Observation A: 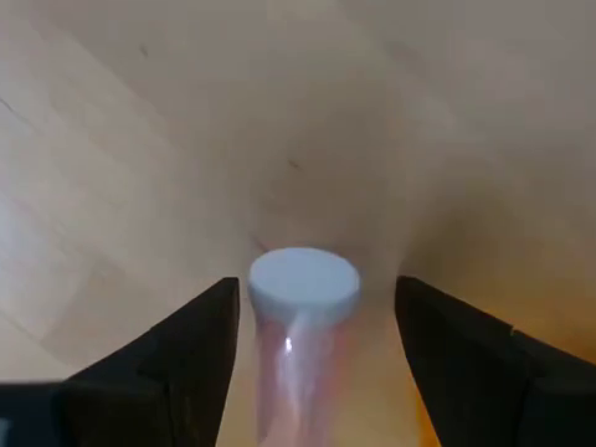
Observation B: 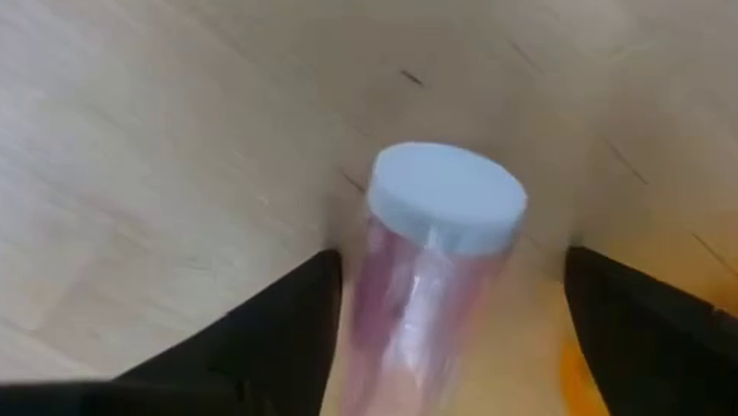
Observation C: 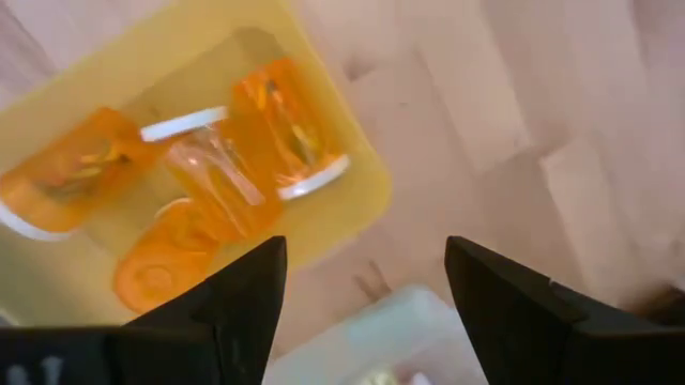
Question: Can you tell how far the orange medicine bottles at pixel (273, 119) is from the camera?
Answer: 167 mm.

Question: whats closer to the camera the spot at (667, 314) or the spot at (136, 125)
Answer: The spot at (136, 125).

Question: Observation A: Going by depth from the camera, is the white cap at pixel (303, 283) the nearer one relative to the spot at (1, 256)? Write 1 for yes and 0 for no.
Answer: 1

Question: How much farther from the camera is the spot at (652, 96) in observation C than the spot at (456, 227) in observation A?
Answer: 142 mm.

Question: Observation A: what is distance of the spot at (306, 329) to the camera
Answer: 102 mm.

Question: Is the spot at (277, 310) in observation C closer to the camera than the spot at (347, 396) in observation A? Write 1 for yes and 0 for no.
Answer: 1

